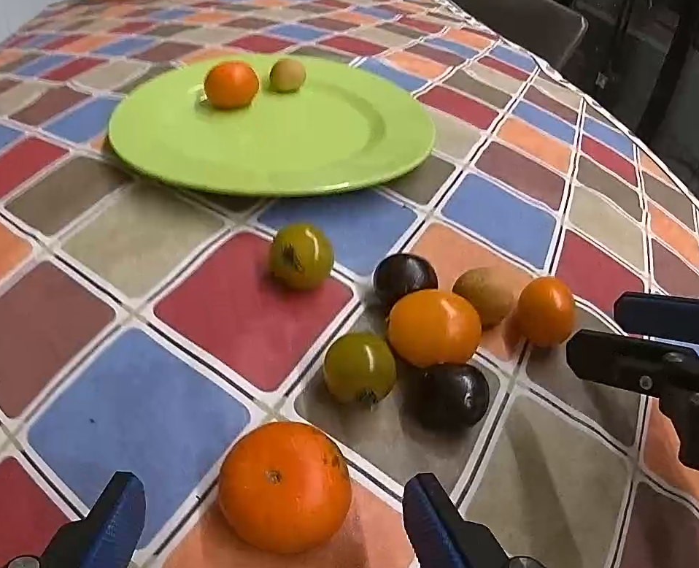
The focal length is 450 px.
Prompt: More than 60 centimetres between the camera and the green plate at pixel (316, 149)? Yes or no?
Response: No.

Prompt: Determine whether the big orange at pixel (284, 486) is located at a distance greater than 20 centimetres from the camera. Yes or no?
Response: No.

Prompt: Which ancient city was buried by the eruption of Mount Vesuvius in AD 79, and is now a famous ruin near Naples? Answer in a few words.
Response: The Roman city of Pompeii

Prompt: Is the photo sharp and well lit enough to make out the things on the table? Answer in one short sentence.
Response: Yes, the table is lit well enough and the things on it are easy to make out, though the image is slightly soft.

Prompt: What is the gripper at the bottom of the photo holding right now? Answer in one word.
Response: Nothing

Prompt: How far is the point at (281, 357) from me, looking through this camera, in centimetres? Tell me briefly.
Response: Approximately 17.9 centimetres.

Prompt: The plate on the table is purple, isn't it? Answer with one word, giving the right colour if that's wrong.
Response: Green

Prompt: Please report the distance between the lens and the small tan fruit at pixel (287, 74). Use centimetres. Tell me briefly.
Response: It's 33.0 centimetres away.

